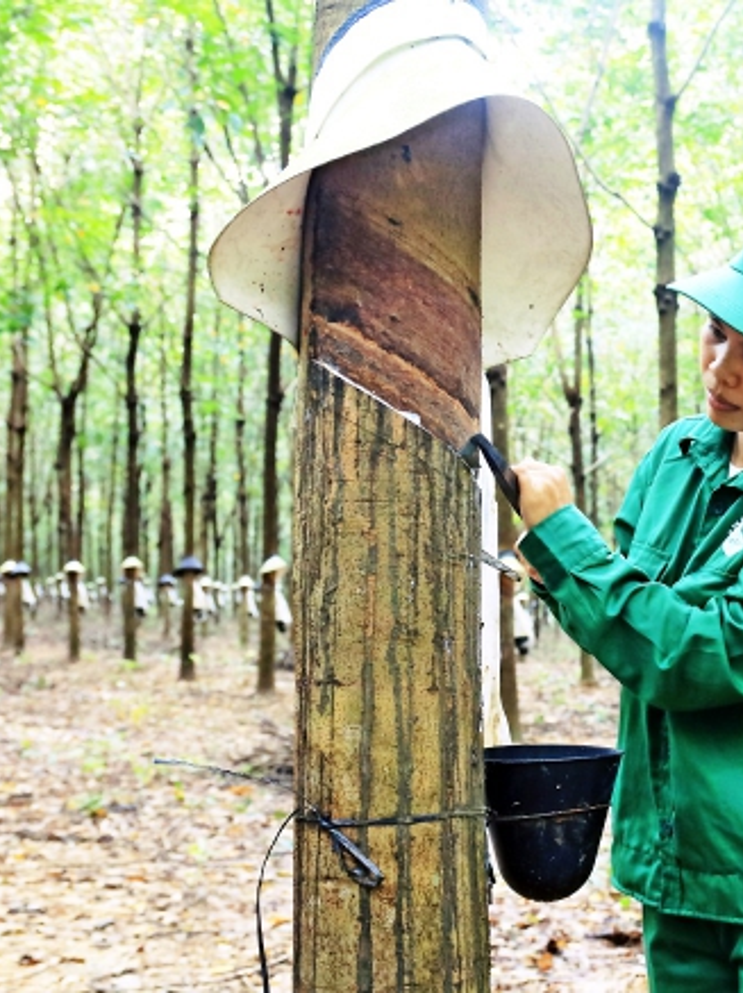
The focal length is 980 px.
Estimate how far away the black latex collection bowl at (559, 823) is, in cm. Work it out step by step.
Edge pixels: (551, 744), (551, 901)
Physical span ≈ 24.2 cm
Span in pixels = 901 - 744 = 157 px
Depth = focal length * physical span / span in pixels = 980 * 24.2 / 157 = 151.1 cm
